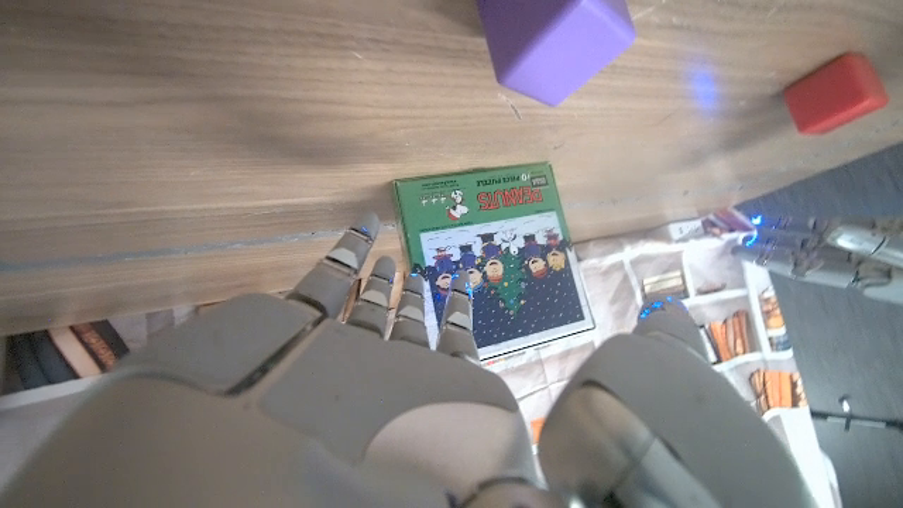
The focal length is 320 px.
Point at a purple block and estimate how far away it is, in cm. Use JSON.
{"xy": [556, 40], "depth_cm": 11.2}
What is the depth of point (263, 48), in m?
0.14
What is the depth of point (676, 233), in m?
0.84
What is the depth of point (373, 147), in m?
0.22
